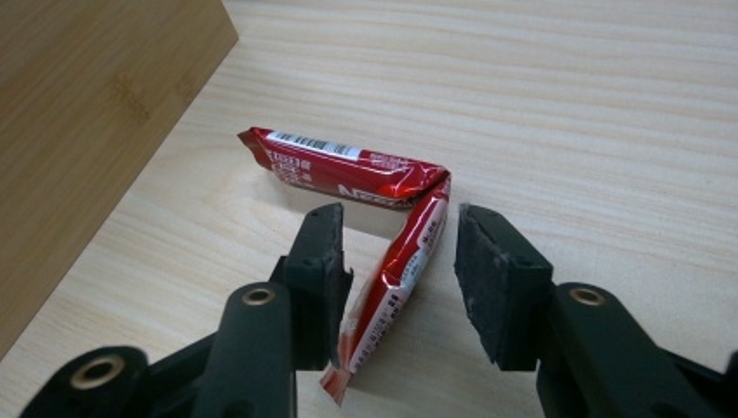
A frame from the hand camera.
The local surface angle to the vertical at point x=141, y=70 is 1°.
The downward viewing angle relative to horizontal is 60°.
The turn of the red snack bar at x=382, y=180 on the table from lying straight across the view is 20°.
